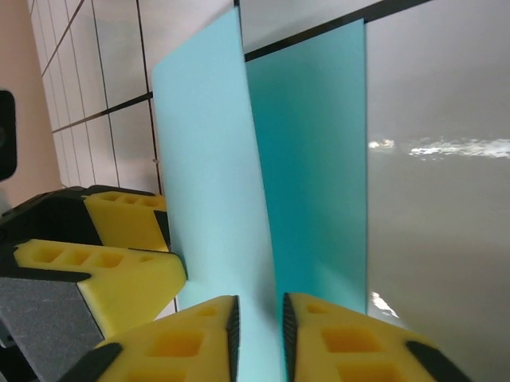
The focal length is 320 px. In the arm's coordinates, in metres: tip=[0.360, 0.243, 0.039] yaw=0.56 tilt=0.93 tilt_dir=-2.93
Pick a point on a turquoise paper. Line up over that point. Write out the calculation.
Turquoise paper: at (307, 87)
Going straight down, the gripper lands at: (322, 283)
Error right in the image ~ -0.005 m
Error up in the image ~ 0.066 m
Image right, in the arm's axes = (cos(yaw), sin(yaw)) = (cos(0.56), sin(0.56)) = (0.847, 0.531)
Image up, in the arm's axes = (-sin(yaw), cos(yaw)) = (-0.531, 0.847)
Move = error right * image right + error up * image up = -0.005 * (0.847, 0.531) + 0.066 * (-0.531, 0.847) = (-0.039, 0.053) m
New position = tip + move = (0.360, 0.243) + (-0.039, 0.053) = (0.321, 0.296) m
Length of the move = sqrt((-0.039)**2 + 0.053**2) = 0.066 m
Lined up to begin with (within 0.02 m)? 0.066 >= 0.02, so no
